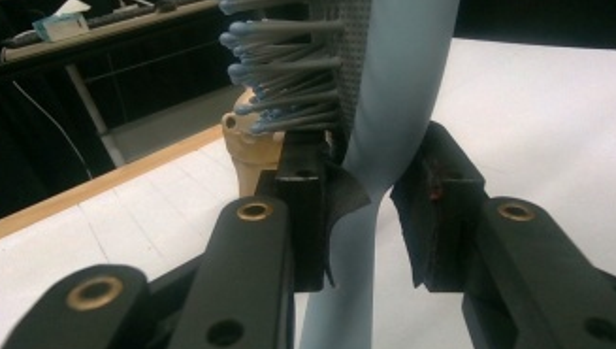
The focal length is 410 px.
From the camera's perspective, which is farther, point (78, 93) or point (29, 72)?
point (78, 93)

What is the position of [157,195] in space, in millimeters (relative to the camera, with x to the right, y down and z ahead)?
(-133, 19, 375)

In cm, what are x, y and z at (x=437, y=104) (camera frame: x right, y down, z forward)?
(13.1, -7.0, 40.3)

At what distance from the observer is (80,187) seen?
0.474 metres

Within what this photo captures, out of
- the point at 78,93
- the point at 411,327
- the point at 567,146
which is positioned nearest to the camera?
the point at 411,327

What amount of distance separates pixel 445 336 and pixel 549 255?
0.137 metres

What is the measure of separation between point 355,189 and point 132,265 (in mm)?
240

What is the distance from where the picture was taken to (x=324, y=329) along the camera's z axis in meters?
0.106

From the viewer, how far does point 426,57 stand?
0.079 meters

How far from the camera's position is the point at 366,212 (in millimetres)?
101

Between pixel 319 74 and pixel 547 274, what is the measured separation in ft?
0.230

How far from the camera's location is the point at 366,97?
87mm

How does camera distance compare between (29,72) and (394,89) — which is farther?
(29,72)

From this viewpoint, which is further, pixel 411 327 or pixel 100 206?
pixel 100 206

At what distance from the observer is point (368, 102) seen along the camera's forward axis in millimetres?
87

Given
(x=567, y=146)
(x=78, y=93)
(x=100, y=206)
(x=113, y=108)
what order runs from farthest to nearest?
1. (x=113, y=108)
2. (x=78, y=93)
3. (x=100, y=206)
4. (x=567, y=146)

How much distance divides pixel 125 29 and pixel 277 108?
3.633 feet

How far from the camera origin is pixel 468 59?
0.490 meters

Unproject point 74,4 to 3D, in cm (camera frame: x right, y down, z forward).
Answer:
(-62.3, -45.5, 114.9)

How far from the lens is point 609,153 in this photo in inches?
10.57

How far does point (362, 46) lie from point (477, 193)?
4.0 cm

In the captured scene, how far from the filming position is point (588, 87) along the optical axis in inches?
14.03

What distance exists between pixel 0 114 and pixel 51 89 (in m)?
0.170
